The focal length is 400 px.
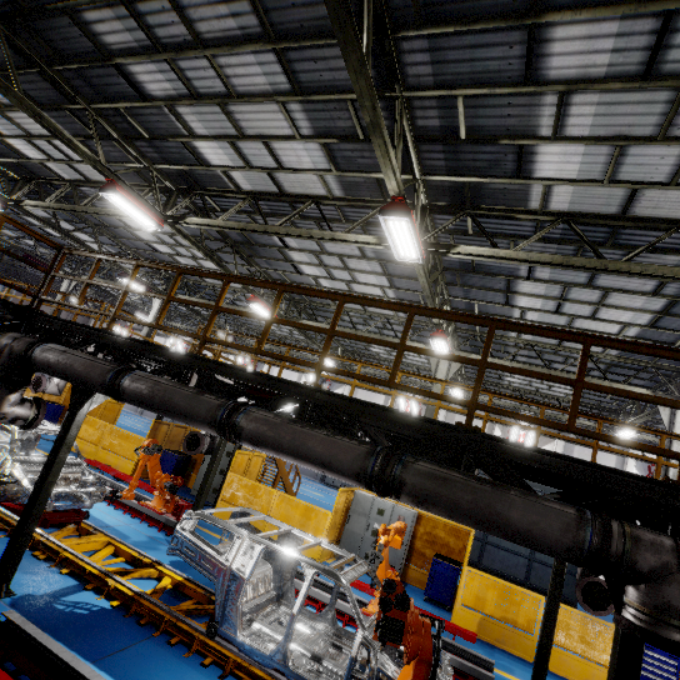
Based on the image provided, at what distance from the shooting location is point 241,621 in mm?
5655

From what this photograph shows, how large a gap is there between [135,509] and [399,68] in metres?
11.8

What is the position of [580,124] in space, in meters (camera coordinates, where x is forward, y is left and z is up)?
(6.08, -3.66, 3.24)

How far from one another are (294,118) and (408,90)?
8.14 feet

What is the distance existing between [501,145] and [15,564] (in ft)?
33.5

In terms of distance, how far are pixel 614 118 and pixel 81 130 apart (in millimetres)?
12114

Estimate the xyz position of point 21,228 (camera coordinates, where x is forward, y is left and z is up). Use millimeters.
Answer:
(7399, 5590, 1948)

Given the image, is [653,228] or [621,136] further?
[653,228]

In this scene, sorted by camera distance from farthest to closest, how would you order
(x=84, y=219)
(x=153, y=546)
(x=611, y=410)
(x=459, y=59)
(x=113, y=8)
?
(x=611, y=410), (x=84, y=219), (x=153, y=546), (x=113, y=8), (x=459, y=59)

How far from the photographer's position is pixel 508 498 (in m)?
3.57

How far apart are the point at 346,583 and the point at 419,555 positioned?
26.8ft

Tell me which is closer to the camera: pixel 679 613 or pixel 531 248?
pixel 679 613

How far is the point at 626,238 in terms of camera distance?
7.98m

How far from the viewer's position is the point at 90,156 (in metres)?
9.93

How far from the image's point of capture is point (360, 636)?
507cm

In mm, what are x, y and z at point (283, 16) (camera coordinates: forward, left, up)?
(6138, 811, 4711)

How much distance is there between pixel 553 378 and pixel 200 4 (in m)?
7.37

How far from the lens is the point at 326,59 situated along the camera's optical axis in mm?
6547

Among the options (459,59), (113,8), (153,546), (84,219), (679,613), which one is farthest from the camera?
(84,219)

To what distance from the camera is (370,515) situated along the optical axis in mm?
12716

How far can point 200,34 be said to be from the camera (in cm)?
693

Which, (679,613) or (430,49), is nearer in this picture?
(679,613)

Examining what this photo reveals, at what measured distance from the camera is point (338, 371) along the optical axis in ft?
16.9
